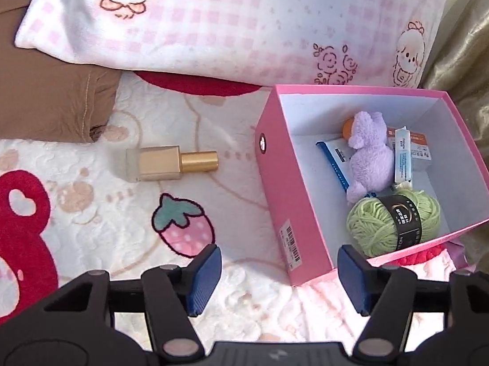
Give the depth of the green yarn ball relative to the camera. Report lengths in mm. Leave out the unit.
357
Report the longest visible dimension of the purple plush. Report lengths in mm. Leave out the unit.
102
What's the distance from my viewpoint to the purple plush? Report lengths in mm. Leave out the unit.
395
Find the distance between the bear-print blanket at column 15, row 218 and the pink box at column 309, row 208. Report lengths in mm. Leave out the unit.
330
